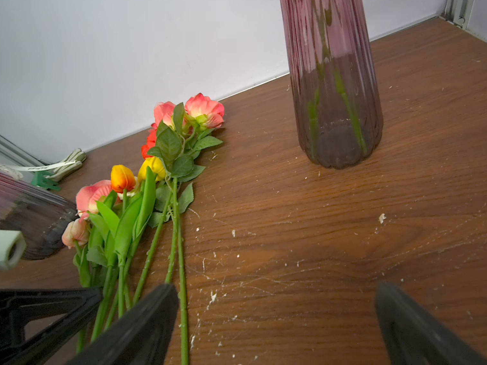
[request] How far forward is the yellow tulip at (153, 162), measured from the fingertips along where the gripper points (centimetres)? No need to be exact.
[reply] about 27 centimeters
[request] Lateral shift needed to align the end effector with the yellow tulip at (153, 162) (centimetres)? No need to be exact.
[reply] left by 19 centimeters
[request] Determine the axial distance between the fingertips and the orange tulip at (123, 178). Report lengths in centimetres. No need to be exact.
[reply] about 25 centimeters
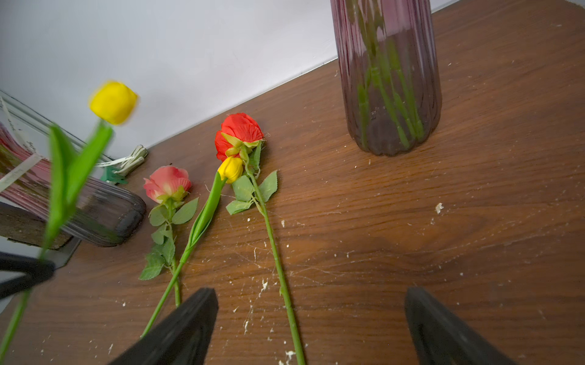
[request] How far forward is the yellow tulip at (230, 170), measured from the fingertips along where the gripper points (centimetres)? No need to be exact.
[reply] about 24 centimeters
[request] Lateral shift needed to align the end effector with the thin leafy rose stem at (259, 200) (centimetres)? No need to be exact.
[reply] left by 6 centimeters
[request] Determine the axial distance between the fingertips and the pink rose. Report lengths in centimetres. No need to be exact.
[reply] about 27 centimeters
